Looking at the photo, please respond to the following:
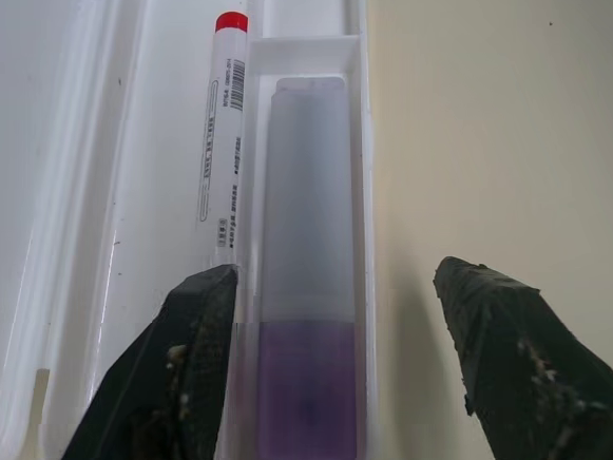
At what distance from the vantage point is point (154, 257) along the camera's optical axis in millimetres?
133

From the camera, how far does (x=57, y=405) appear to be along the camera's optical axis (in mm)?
115

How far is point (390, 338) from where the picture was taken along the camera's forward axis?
0.120m

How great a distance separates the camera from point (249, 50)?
0.494ft

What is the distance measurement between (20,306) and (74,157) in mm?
49

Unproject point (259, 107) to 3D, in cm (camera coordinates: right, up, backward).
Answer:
(-1.7, 4.3, -14.6)

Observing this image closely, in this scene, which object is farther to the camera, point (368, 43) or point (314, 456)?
point (368, 43)

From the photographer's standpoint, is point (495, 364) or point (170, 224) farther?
point (170, 224)

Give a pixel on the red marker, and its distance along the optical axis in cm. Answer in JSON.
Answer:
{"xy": [223, 164], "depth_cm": 13.2}

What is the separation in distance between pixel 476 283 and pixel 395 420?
5.2 cm

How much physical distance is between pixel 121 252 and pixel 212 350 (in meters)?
0.072

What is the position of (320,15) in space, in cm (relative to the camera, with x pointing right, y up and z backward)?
(0.5, 8.2, -15.9)

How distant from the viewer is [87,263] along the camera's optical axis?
128 mm

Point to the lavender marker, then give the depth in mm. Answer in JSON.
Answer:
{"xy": [305, 332], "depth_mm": 115}

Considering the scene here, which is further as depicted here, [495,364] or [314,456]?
[314,456]

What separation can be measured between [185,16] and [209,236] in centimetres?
9.3

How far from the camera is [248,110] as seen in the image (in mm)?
143

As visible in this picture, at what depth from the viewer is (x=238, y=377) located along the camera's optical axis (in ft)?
0.378

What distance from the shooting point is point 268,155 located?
0.452 ft
